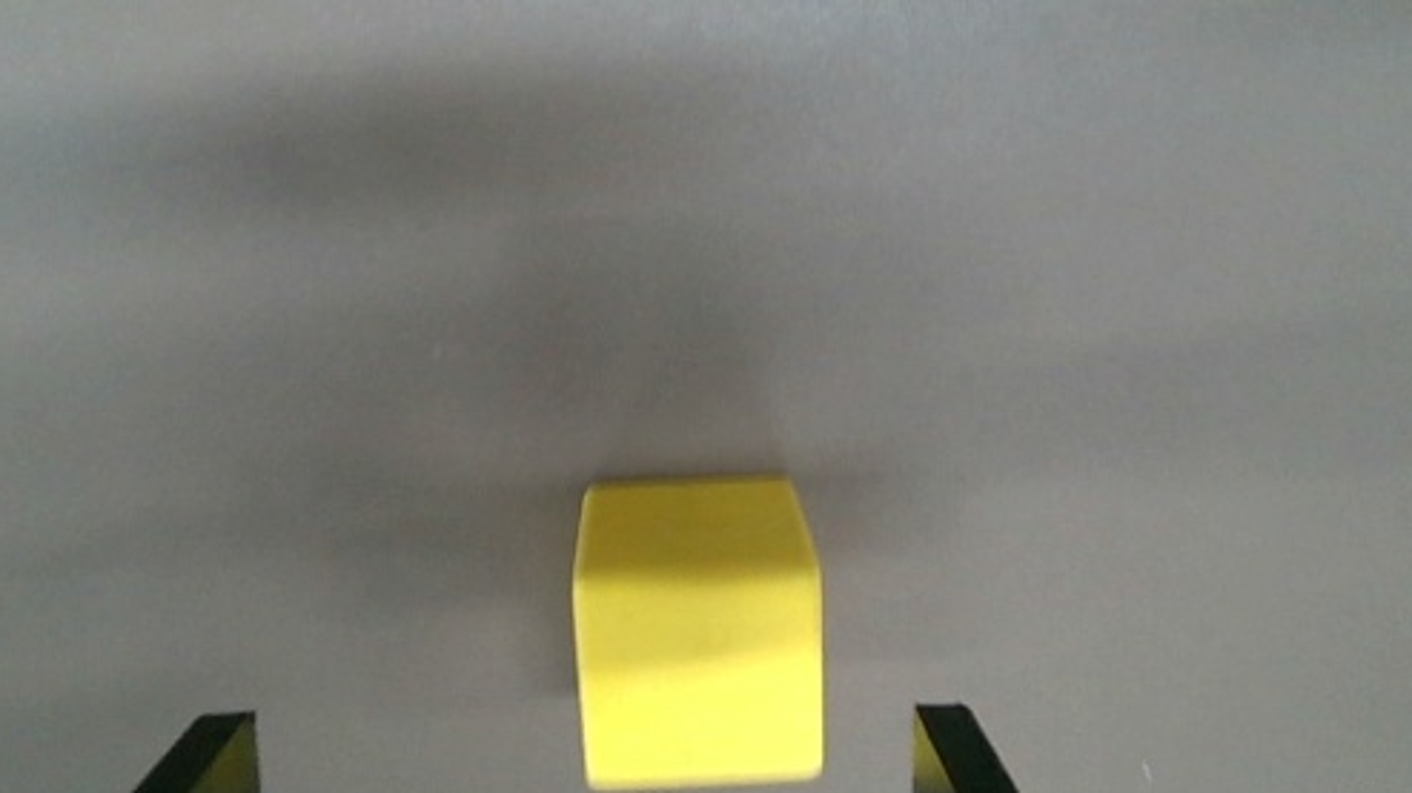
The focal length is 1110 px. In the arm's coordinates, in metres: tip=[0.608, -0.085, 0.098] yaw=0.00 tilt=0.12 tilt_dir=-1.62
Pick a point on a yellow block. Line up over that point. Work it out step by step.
Yellow block: pixel (694, 594)
Where the gripper would land: (607, 531)
Gap right in the picture ≈ 0.017 m
Gap up in the picture ≈ -0.006 m
Picture right, in the arm's axes = (cos(yaw), sin(yaw)) = (cos(0.00), sin(0.00)) = (1.000, 0.000)
Picture up, in the arm's axes = (-sin(yaw), cos(yaw)) = (0.000, 1.000)
Move = gap right × picture right + gap up × picture up = 0.017 × (1.000, 0.000) + (-0.006) × (0.000, 1.000) = (0.017, -0.006) m
Goal = tip + move = (0.608, -0.085) + (0.017, -0.006) = (0.625, -0.091) m
Length of the move = √(0.017² + (-0.006)²) = 0.018 m
Lined up before moving (within 0.02 m)? 0.018 < 0.02, so yes
